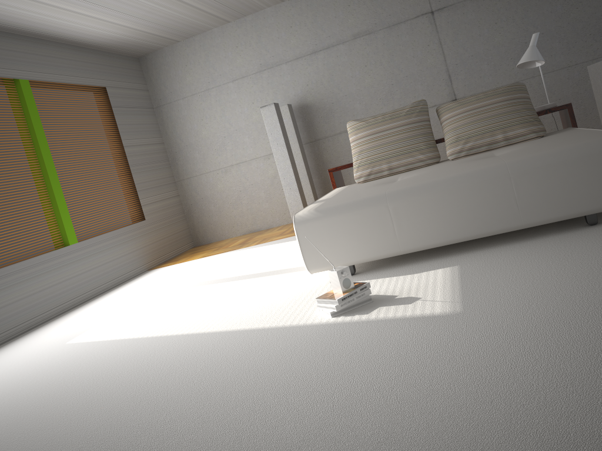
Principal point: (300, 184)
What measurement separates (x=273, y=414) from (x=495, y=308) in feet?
3.59

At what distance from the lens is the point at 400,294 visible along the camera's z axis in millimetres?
2916

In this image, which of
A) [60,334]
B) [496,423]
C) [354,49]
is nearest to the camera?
[496,423]

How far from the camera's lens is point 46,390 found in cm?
300

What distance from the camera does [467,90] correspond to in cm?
697

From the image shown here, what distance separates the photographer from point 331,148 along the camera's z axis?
7.56 metres

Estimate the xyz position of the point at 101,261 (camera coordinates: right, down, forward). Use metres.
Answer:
(-2.40, 0.93, 6.27)

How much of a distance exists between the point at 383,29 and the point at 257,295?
466cm

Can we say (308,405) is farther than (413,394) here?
Yes

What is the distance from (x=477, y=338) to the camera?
2.07m

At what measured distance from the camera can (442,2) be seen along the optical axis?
6.92 metres

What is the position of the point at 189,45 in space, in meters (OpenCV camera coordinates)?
(-1.72, -2.13, 7.97)

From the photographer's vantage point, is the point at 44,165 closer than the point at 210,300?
No

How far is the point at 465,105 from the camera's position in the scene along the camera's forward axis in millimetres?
4596

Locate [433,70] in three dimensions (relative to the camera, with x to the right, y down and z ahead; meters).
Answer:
(1.80, -1.54, 7.05)

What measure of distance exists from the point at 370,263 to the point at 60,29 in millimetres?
4744

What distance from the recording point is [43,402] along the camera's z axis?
280cm

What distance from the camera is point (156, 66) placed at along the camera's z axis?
816 cm

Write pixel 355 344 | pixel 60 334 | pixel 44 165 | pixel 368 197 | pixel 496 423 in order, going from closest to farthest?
pixel 496 423 < pixel 355 344 < pixel 368 197 < pixel 60 334 < pixel 44 165

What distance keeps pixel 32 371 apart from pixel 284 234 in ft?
12.4

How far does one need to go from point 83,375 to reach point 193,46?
231 inches

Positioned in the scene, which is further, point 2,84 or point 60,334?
point 2,84

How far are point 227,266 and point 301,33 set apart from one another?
371 centimetres
